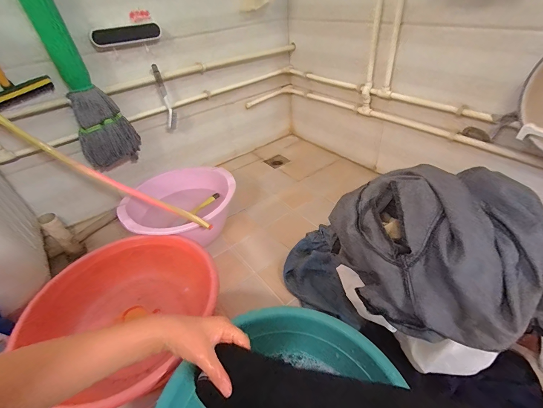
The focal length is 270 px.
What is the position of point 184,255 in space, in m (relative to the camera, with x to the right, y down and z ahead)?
(-0.261, 0.155, 0.820)

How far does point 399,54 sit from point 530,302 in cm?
88.1

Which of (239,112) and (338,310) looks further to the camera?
(239,112)

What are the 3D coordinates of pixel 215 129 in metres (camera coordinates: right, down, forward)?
(-0.273, -0.367, 1.342)

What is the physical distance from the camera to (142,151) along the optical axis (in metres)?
1.175

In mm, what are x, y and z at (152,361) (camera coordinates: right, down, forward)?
(-269, 355, 618)

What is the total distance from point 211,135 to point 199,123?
89 millimetres

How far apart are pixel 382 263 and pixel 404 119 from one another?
789 millimetres

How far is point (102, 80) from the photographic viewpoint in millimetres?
950

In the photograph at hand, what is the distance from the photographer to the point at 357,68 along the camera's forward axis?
1327mm

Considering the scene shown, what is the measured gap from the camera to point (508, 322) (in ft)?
1.259

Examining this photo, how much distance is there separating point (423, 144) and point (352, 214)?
684 mm

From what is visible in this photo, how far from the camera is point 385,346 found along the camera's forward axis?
2.142ft

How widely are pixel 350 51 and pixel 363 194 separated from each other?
1049mm

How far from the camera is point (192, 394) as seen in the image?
0.507m

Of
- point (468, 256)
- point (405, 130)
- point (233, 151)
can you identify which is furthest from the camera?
point (233, 151)

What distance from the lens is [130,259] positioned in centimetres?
80.3

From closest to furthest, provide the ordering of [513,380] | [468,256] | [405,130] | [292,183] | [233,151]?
[468,256]
[513,380]
[405,130]
[292,183]
[233,151]

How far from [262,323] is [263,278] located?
0.311m

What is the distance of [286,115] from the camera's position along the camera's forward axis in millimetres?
1520

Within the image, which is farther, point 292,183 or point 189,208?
point 292,183

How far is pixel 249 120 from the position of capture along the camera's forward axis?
1417mm

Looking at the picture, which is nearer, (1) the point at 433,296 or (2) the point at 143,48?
(1) the point at 433,296
